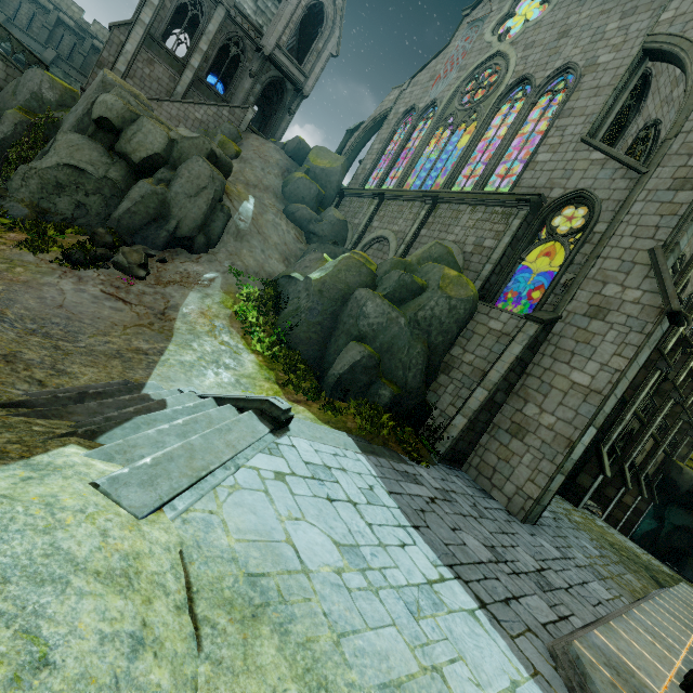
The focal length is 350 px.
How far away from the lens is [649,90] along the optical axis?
15.3 meters

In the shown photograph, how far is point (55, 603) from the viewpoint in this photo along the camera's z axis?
2102mm

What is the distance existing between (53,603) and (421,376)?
11.0 m

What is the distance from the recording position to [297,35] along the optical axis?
3097 centimetres

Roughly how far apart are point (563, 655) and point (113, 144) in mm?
21581

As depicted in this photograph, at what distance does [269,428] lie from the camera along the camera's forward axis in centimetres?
668

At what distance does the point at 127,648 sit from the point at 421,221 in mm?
19218

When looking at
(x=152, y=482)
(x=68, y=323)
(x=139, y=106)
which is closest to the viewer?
(x=152, y=482)

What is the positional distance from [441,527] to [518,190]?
14768 mm

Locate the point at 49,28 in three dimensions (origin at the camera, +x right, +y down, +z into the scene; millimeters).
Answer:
(-27906, -29837, 32531)

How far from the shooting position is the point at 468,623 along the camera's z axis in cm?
466

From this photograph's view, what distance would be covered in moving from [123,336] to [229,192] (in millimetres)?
11258

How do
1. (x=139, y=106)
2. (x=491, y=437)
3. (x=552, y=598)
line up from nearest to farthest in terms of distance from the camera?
(x=552, y=598) < (x=491, y=437) < (x=139, y=106)

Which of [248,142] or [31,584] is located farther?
[248,142]

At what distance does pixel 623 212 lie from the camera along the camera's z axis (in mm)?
11805

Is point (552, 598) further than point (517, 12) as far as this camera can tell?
No

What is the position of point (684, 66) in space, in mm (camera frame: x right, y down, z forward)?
(12047, -9965, 12336)

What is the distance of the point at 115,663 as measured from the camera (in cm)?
208

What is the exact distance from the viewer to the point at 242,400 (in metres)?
7.17

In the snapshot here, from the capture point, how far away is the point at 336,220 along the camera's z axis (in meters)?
23.1

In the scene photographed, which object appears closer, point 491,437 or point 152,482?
point 152,482

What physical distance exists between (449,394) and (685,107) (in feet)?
40.8

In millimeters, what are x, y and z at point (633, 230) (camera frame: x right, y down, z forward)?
(9444, -3824, 11383)
